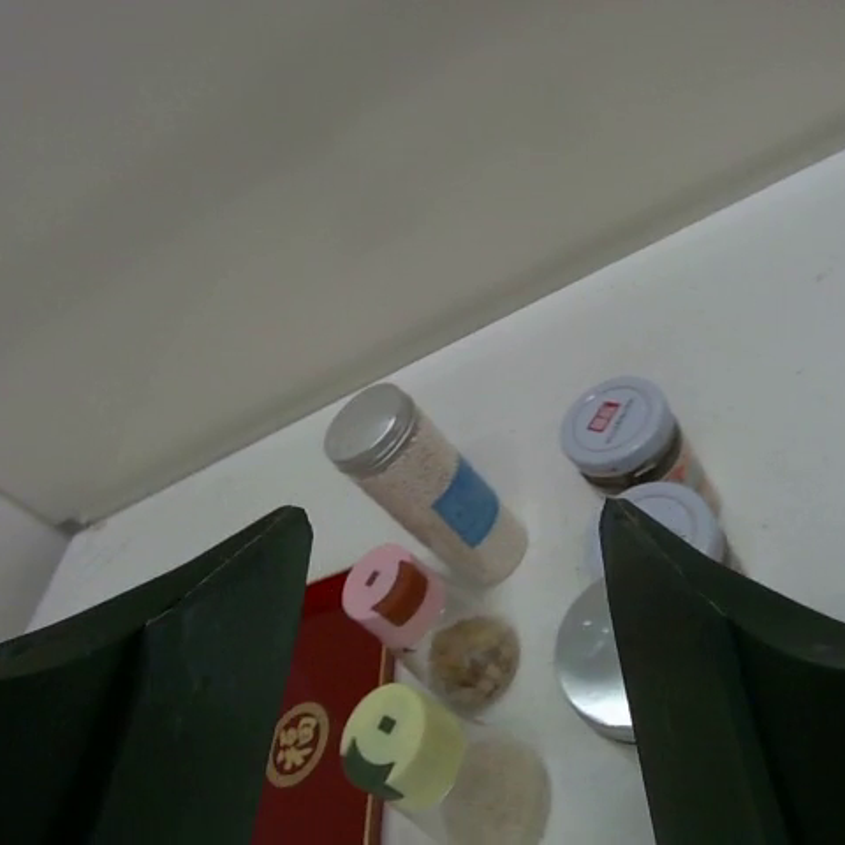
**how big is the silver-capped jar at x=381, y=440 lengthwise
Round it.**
approx. 16cm

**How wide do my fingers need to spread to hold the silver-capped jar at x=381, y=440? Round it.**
approx. 5cm

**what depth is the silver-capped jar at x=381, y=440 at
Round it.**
approx. 38cm

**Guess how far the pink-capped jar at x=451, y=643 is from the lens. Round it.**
approx. 44cm

